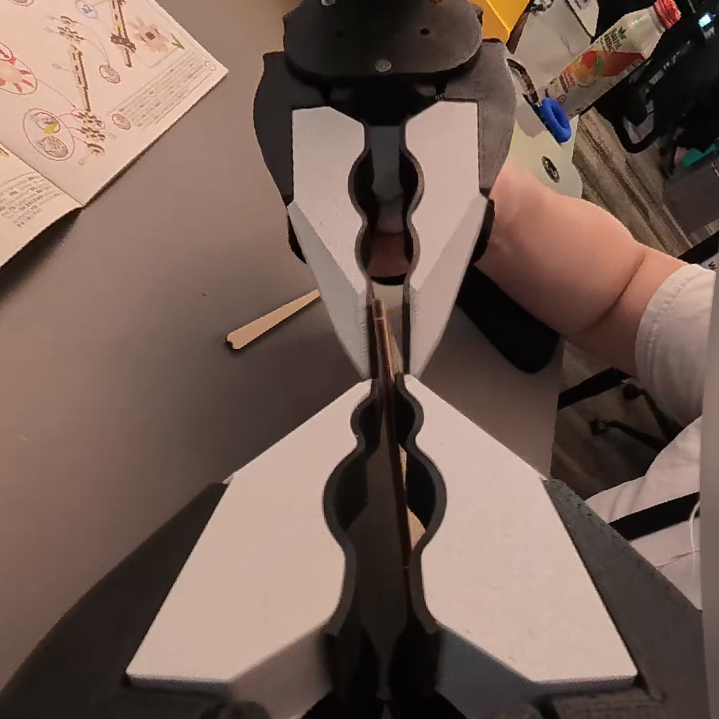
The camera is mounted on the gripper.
distance camera to pixel <103, 662> = 6.4 centimetres
further back: the grey table at <0, 516> or the loose wooden stick at <270, 321> = The loose wooden stick
pixel <687, 677> z-depth = 5.7 centimetres
pixel <523, 299> camera distance = 43.7 centimetres
pixel <463, 230> distance to camera = 17.4 centimetres
pixel <521, 270> camera depth = 41.3 centimetres
pixel <178, 501> depth from viewpoint = 22.7 centimetres
sensor-to-pixel <650, 574> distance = 7.1 centimetres
